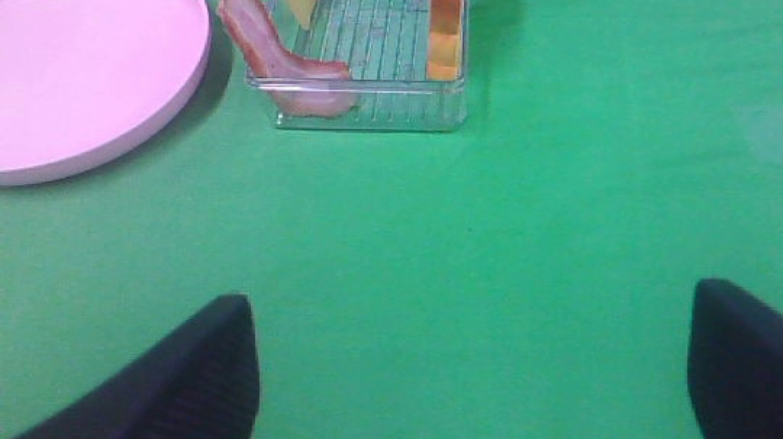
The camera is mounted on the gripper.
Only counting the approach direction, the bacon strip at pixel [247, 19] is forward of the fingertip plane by 0.34 metres.
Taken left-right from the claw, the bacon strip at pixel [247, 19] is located 0.12 metres left.
